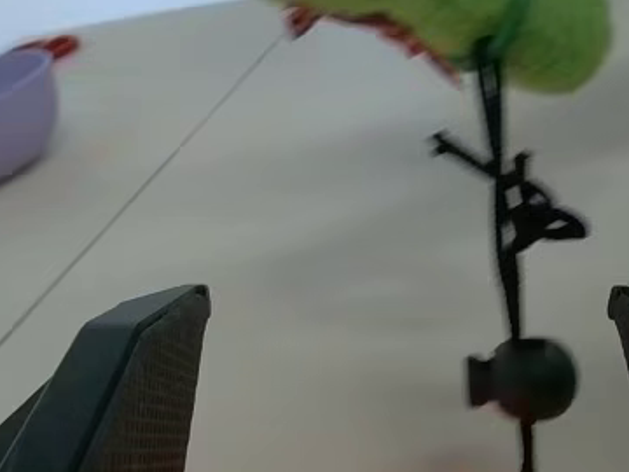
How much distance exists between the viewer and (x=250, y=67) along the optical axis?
0.535m

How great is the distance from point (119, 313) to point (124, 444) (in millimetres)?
21

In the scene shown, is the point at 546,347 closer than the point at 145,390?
No

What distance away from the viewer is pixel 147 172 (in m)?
0.417

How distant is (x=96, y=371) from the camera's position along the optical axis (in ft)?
0.234

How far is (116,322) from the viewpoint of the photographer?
0.080 m

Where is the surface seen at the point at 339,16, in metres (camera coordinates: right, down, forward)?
(0.006, -0.047, 0.152)

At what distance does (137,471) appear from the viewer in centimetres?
7.2

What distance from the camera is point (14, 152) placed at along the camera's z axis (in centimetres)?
44.9

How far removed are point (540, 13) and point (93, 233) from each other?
282 mm

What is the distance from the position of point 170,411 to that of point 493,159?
0.272 feet

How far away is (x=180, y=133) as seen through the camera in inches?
17.99

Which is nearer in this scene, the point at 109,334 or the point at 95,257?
the point at 109,334

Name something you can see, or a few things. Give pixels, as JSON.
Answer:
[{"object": "black cord", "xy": [502, 217]}]

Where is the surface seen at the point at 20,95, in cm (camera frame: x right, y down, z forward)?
(-18.1, -8.7, 43.8)

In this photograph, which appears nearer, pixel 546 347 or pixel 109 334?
pixel 109 334

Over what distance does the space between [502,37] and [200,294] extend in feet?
0.265

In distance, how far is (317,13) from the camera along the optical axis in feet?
0.501
